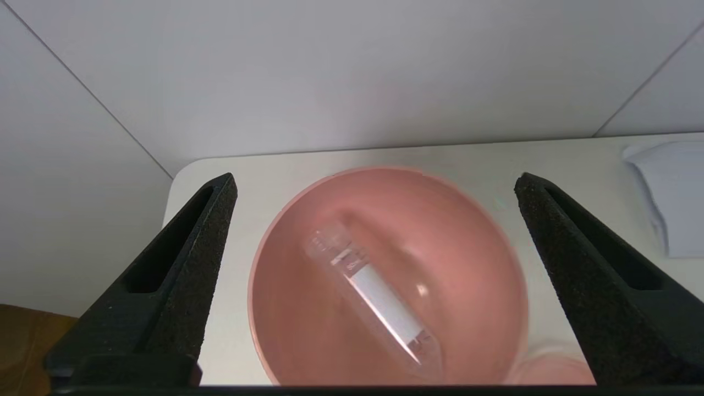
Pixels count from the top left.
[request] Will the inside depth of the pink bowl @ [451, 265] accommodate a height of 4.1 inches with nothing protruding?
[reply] No
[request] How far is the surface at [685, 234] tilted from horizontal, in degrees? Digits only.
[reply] 0
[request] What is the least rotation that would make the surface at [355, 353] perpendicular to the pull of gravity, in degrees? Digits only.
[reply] 21
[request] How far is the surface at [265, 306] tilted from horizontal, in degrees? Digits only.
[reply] 75
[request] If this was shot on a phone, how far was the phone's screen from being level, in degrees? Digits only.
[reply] 26
